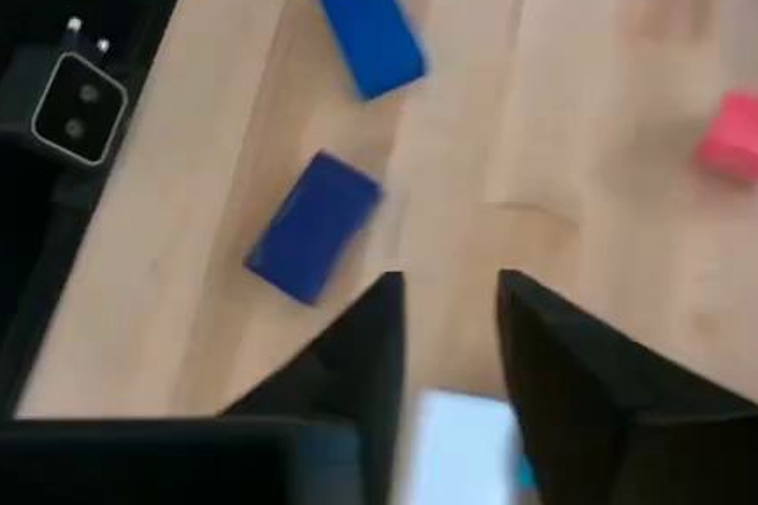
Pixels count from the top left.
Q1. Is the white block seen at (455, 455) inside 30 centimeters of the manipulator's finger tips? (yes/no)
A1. yes

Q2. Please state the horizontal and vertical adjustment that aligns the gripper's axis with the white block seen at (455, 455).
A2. right: 0.7 centimeters / down: 10.1 centimeters

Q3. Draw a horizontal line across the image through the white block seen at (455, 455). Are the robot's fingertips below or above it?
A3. above

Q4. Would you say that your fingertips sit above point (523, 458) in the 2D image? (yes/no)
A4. yes

